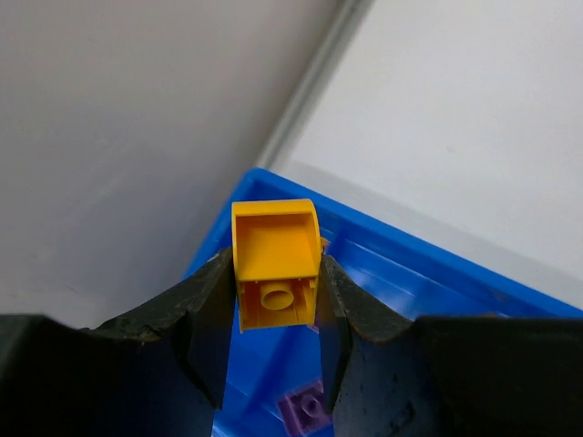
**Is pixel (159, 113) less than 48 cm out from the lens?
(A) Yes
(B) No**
(A)

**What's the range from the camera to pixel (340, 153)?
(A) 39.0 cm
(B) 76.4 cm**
(A)

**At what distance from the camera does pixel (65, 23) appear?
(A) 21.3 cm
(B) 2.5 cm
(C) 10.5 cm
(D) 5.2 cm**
(A)

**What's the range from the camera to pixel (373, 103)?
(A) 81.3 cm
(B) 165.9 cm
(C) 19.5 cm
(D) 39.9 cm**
(D)

